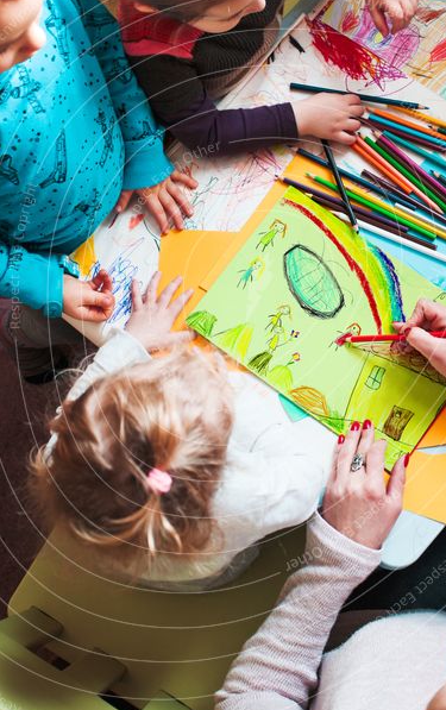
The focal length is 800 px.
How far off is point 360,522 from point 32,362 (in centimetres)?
59

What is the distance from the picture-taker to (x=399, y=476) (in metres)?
0.74

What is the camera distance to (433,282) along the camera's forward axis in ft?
2.60

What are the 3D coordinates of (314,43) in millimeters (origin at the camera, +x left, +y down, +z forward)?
(-104, -355, 892)

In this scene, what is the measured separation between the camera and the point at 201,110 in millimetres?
883

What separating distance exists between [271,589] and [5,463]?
1.91 ft

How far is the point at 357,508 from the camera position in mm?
745

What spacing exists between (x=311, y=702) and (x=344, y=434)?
259 millimetres

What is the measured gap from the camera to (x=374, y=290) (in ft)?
2.58

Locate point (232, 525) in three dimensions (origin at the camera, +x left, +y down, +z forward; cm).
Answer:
(-1, 16, 76)

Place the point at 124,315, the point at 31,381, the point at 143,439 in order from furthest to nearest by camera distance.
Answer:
the point at 31,381, the point at 124,315, the point at 143,439

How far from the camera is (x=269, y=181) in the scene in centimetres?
85

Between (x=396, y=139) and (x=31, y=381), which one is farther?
(x=31, y=381)

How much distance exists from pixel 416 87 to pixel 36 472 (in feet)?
2.02

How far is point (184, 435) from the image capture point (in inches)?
28.0

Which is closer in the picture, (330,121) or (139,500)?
(139,500)

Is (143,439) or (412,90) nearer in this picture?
(143,439)

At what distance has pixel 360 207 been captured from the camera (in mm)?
817

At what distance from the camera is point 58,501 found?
80cm

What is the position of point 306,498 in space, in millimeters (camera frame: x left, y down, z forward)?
(-79, 136, 761)

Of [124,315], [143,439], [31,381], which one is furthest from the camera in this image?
[31,381]

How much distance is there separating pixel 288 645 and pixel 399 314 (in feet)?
1.10

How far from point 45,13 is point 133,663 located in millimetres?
666
